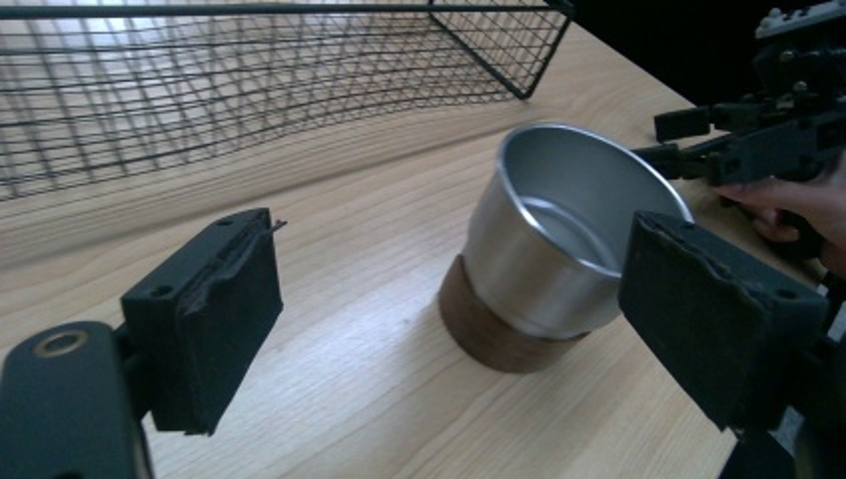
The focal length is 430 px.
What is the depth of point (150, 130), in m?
0.229
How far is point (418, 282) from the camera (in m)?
0.215
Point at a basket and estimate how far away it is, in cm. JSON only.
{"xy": [148, 86], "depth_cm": 25.0}
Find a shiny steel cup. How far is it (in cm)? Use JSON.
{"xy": [527, 296], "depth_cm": 15.3}
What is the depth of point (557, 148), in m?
0.187
